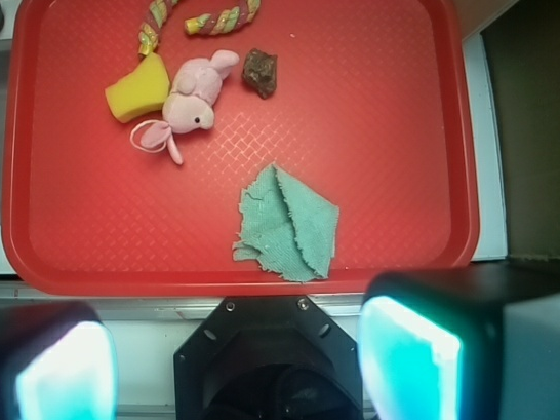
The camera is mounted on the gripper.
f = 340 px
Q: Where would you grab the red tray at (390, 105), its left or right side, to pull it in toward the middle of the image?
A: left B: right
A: A
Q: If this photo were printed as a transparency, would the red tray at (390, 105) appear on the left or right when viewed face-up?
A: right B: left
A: A
